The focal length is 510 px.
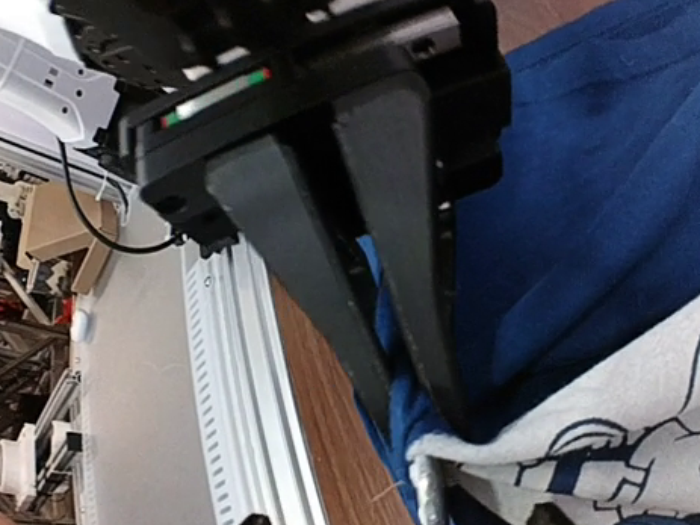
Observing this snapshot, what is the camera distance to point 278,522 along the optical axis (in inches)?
12.70

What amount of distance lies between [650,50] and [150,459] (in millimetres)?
551

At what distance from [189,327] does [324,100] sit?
414mm

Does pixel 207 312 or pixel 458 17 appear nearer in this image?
pixel 458 17

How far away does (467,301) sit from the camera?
24.6cm

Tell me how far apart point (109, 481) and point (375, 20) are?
643 millimetres

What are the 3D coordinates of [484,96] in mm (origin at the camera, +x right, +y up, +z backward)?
(36, 45, -132)

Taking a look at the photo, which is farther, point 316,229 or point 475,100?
point 475,100

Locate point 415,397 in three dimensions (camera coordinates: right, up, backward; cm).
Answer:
(1.3, -2.7, -10.2)

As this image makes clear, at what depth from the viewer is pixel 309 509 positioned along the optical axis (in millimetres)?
306

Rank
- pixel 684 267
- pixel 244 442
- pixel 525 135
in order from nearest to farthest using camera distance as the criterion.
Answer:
pixel 684 267 → pixel 525 135 → pixel 244 442

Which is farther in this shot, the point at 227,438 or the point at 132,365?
the point at 132,365

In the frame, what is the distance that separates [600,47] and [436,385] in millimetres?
222

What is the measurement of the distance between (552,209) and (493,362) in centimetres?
7.7

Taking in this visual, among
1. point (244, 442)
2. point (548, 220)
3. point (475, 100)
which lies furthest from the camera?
point (244, 442)

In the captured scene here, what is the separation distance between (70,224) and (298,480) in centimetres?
61.3

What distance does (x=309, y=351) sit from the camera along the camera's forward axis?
1.137 feet

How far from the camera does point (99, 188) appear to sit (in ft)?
2.396

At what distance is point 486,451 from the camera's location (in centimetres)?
8.7

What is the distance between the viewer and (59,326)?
3.350 m

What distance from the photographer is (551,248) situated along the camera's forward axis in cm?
22.3

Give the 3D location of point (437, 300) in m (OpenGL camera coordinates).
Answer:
(0.018, -0.008, -0.102)

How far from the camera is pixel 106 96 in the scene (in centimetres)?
38.3
